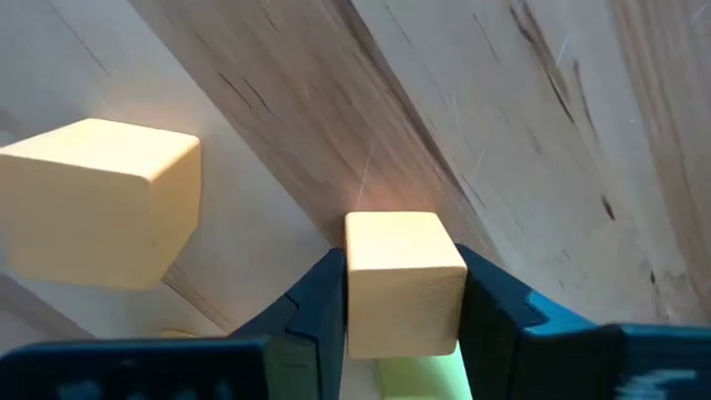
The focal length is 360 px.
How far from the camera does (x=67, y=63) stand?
89mm

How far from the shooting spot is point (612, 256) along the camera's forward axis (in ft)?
0.41

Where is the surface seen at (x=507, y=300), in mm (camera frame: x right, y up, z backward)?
(28, -19, -71)

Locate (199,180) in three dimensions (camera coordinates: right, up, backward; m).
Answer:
(-0.046, 0.006, -0.101)

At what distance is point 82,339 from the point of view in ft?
0.42

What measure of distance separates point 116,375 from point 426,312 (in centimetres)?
6.6

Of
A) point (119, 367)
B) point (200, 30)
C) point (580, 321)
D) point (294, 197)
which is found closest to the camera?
point (119, 367)

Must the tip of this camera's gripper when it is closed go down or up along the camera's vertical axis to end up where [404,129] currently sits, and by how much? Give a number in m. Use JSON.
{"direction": "up", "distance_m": 0.039}

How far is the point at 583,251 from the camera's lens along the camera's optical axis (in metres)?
0.12

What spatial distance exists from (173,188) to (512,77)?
0.299 ft

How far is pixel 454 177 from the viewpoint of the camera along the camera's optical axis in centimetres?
10.9

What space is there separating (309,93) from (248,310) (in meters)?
0.08

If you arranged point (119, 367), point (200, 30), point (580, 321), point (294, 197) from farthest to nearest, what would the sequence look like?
point (294, 197)
point (200, 30)
point (580, 321)
point (119, 367)

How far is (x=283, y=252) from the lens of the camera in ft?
0.38

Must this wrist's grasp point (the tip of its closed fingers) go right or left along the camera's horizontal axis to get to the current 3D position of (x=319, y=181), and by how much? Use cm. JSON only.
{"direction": "left", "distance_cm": 2.3}

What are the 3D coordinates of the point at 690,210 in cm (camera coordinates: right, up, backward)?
(10.9, -0.3, -11.9)

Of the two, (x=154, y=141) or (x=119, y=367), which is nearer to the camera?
(x=119, y=367)

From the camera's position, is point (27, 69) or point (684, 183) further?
point (684, 183)

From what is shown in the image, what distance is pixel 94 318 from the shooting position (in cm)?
12.1

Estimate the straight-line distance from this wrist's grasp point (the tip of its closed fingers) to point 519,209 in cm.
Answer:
4.3

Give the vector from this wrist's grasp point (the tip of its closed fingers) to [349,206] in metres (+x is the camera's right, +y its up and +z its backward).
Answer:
(-0.015, 0.017, -0.001)

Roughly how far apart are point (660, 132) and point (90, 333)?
19.7cm

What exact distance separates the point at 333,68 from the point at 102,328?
0.12 metres

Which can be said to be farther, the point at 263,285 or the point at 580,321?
the point at 263,285

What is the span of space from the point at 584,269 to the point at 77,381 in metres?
0.14

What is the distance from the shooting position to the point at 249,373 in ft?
0.12

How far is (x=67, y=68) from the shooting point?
0.292ft
